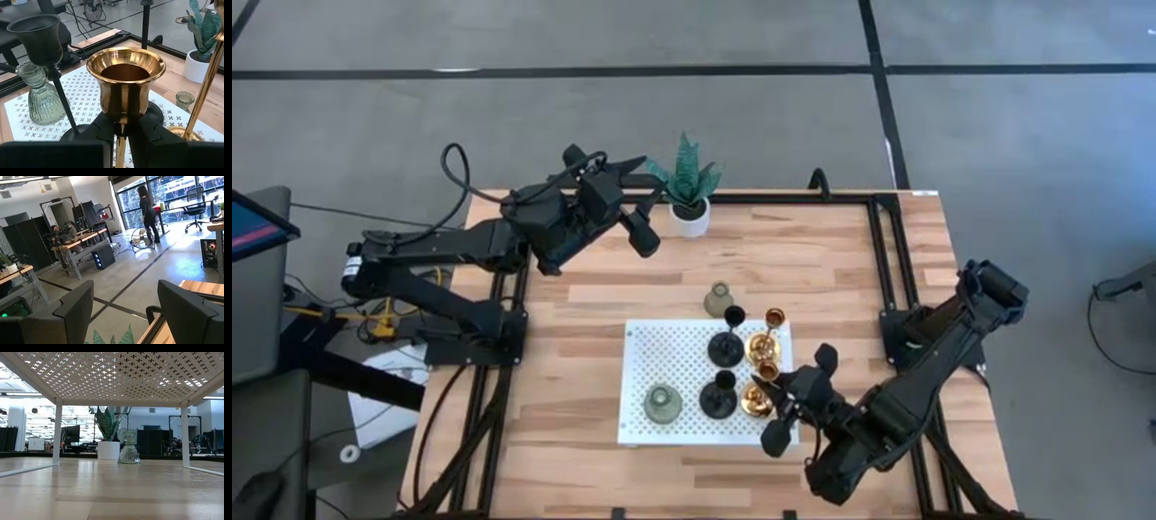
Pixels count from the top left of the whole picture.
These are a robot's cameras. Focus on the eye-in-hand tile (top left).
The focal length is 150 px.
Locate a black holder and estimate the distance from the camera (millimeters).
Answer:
[43, 37], 92 millimeters

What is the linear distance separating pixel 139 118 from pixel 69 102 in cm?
21.8

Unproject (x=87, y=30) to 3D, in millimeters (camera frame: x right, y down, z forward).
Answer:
(-570, -1227, 3438)

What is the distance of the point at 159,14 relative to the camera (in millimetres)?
3800

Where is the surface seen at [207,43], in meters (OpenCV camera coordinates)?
(0.274, -0.116, 0.443)

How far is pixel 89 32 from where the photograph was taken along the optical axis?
10.977 feet

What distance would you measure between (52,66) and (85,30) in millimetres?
3554

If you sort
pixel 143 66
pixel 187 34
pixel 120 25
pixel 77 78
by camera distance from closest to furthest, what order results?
pixel 143 66, pixel 77 78, pixel 187 34, pixel 120 25

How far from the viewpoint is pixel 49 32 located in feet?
0.306

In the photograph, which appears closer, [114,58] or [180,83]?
[114,58]

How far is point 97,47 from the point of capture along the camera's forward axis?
0.744 metres

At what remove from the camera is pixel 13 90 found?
1.825 feet

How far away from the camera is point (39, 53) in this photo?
98 millimetres

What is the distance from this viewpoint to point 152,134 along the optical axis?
0.064m

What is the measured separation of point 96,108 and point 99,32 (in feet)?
10.782

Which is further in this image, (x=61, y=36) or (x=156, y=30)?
(x=156, y=30)

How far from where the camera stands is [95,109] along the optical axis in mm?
258

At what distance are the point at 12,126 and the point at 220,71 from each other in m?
0.623
